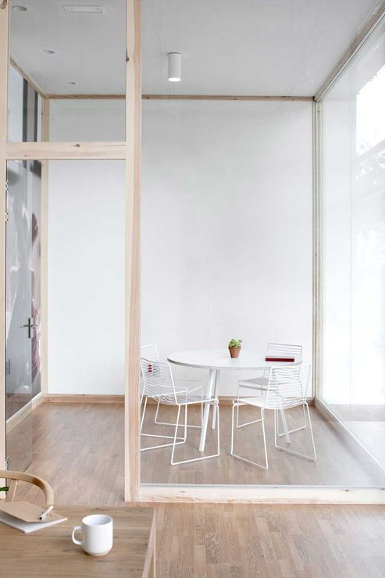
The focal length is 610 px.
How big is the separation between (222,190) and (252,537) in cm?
205

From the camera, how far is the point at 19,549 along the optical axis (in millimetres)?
1586

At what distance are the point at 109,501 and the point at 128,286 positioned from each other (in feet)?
4.37

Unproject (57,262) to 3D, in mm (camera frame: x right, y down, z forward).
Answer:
(-879, -176, 3922)

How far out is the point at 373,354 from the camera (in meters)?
4.11

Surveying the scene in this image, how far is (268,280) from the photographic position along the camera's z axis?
3.89 metres

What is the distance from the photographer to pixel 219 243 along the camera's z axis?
3902 mm

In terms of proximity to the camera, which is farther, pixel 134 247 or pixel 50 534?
pixel 134 247

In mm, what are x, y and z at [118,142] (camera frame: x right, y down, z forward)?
(-473, -934, 3828)

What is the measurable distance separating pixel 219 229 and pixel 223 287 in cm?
37

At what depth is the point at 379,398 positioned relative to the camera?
4064mm

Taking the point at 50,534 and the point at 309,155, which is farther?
the point at 309,155

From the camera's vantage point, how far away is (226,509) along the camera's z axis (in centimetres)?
380

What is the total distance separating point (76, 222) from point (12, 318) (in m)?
0.74

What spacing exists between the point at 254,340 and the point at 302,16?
213 centimetres

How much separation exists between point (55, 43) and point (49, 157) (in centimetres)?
74

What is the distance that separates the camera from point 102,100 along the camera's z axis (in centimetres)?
382

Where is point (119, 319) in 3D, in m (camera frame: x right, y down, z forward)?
(-0.47, 0.20, 3.89)

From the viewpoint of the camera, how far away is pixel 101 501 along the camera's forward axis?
378 cm

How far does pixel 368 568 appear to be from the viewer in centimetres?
308

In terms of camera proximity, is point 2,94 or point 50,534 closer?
point 50,534
